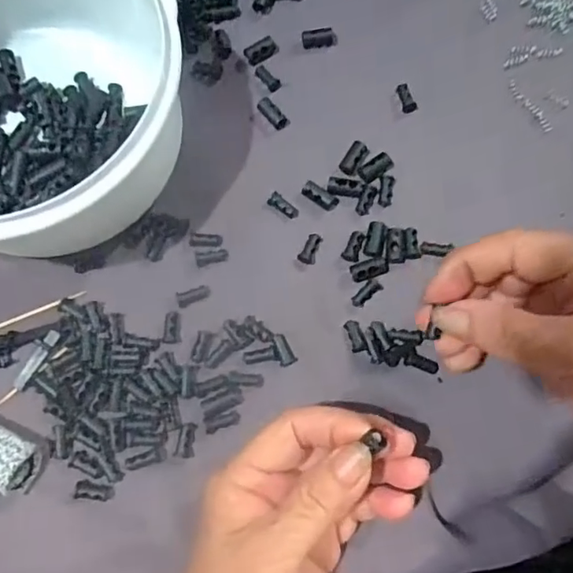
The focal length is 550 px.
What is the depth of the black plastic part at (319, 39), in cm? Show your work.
Edges: (301, 41), (336, 36)
Actual span ~ 2.1 cm
Span in the image = sqrt((336 - 301)**2 + (41 - 36)**2) = 35 px
Distance from the camera = focal length * actual span / span in the image = 550 * 2.1 / 35 = 33.0 cm
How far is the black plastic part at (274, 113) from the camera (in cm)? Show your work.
Edges: (260, 100), (284, 127)
Actual span ~ 2.1 cm
Span in the image = sqrt((284 - 260)**2 + (127 - 100)**2) = 36 px
Distance from the camera = focal length * actual span / span in the image = 550 * 2.1 / 36 = 32.1 cm
